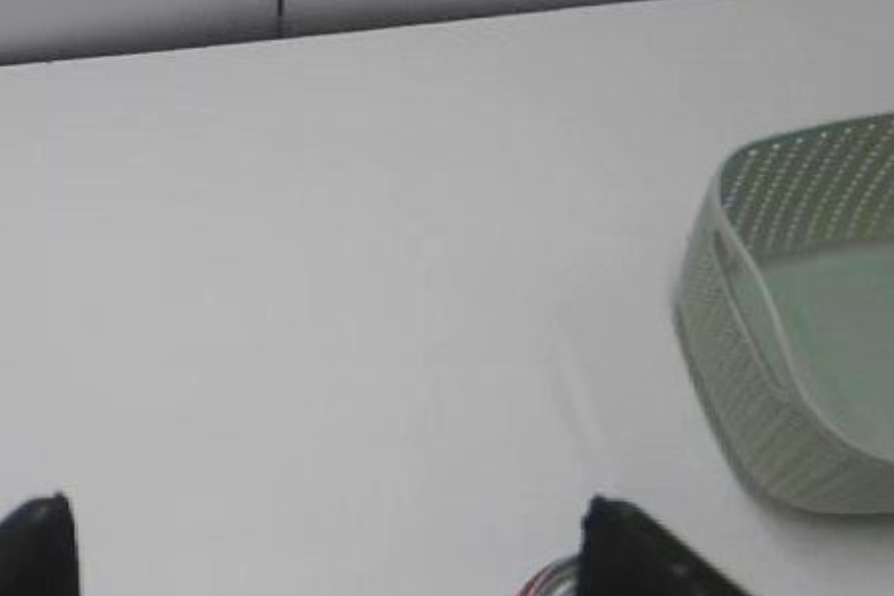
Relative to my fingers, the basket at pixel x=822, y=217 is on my right.
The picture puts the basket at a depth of 46.8cm.
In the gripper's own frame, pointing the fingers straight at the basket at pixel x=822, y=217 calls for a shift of 23.9cm to the right and 5.7cm down.
